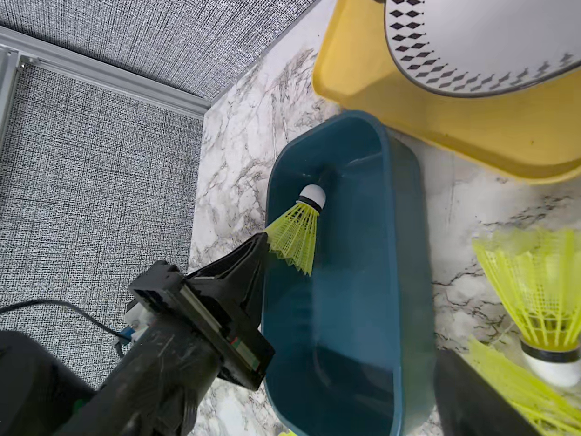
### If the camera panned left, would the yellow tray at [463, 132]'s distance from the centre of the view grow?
yes

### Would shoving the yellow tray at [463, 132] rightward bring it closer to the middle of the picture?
no

